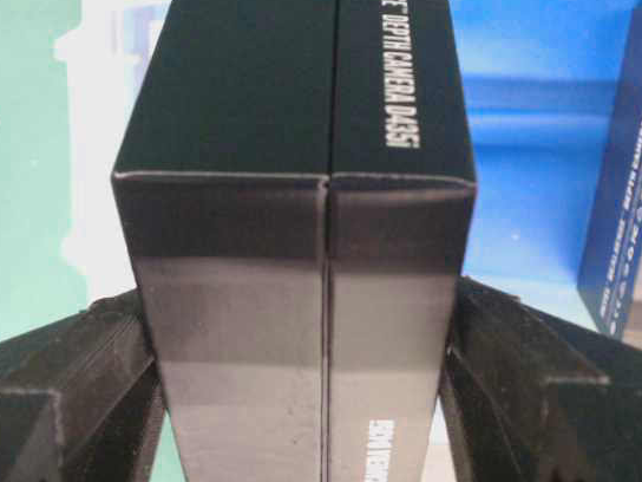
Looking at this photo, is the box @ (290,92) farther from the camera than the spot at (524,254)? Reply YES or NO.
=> NO
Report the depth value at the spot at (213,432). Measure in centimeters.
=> 14.1 centimeters
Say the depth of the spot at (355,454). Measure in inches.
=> 5.7 inches
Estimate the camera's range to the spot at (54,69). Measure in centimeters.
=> 42.9 centimeters
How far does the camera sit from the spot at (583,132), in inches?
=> 15.1 inches
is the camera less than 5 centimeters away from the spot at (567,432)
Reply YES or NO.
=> NO
